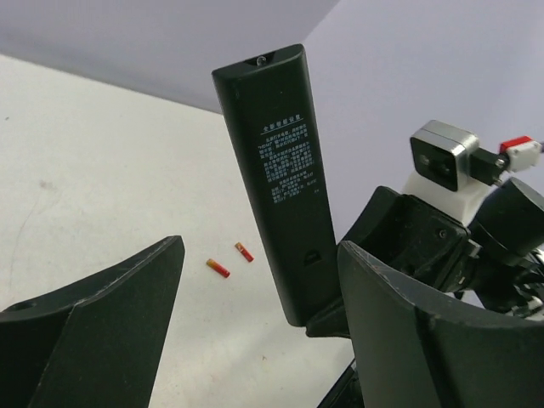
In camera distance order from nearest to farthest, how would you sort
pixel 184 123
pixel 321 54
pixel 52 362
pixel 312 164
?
pixel 52 362, pixel 312 164, pixel 184 123, pixel 321 54

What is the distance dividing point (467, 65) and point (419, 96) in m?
0.11

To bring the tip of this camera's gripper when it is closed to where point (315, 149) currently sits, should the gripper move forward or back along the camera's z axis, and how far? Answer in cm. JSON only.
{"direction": "forward", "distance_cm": 2.7}

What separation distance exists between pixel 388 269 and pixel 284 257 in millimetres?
97

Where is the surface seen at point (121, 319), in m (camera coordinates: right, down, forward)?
(-0.041, 0.031, 0.092)

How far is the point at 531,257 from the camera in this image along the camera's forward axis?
0.933ft

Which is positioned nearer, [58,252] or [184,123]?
[58,252]

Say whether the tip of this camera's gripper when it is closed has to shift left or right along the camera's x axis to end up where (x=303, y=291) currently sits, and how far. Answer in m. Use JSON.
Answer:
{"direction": "right", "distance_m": 0.027}

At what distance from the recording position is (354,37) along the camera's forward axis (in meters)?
0.85

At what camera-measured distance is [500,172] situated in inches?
8.53

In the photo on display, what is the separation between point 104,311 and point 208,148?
2.368 ft

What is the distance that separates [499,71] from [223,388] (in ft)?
2.59

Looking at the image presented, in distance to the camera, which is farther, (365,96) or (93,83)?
(365,96)

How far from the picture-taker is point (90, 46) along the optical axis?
0.61 meters

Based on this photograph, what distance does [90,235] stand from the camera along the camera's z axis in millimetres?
429

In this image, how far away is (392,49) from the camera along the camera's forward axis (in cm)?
80.1

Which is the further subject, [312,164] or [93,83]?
[93,83]

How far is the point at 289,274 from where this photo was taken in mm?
205

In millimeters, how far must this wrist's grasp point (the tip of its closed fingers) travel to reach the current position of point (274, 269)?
61

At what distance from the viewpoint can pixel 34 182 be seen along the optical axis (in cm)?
41.9

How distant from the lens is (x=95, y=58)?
0.64 meters

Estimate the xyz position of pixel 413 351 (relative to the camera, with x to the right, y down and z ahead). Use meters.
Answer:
(0.030, 0.030, 0.070)

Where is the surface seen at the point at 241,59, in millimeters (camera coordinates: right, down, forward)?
(-73, -380, 850)

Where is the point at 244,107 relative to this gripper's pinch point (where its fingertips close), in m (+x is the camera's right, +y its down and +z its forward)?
(-0.007, -0.063, 0.003)

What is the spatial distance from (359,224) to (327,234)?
0.07 meters

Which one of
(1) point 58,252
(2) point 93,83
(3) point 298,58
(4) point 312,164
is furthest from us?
(2) point 93,83

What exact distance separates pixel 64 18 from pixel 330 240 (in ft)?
2.01
